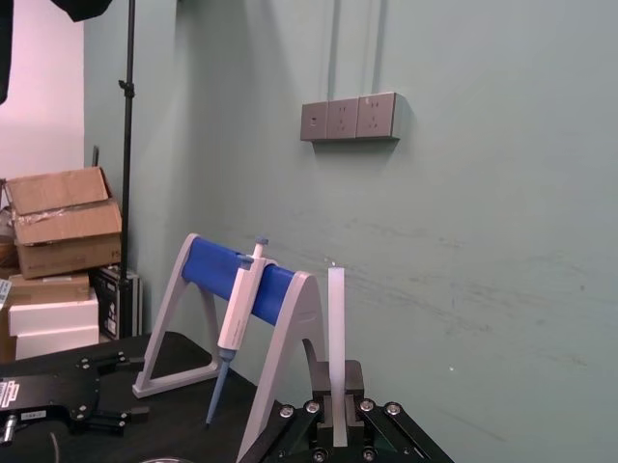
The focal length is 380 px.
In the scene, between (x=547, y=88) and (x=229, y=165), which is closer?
(x=547, y=88)

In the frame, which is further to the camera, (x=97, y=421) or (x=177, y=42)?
(x=177, y=42)

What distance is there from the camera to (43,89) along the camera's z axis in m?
2.244

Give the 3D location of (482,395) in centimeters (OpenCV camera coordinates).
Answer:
(30.4, 28.5, 67.8)

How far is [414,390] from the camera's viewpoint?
77.4cm

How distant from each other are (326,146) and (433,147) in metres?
0.277

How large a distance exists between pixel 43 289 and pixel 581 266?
1834 mm

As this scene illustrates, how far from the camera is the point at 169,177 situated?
150.2 cm

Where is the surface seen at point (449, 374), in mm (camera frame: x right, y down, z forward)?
(260, 261, 719)

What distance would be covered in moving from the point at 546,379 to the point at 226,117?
107.9cm

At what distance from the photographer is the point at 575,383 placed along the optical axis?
578 millimetres

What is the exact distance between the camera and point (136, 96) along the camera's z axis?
5.600 feet

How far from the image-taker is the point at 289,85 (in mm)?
1004

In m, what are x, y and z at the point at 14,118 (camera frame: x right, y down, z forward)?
(-1.731, -0.696, 2.189)

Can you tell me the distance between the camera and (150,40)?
1.590 metres

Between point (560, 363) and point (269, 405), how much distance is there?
46.2 cm

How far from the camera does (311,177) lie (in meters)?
0.957

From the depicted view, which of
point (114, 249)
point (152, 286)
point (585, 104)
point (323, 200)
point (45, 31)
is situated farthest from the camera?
point (45, 31)

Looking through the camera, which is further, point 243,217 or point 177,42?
point 177,42

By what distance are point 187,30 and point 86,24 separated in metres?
1.401

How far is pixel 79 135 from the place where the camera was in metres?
2.393

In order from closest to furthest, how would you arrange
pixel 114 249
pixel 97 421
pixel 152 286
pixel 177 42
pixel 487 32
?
pixel 97 421, pixel 487 32, pixel 177 42, pixel 152 286, pixel 114 249

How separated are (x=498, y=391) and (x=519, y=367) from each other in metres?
0.060
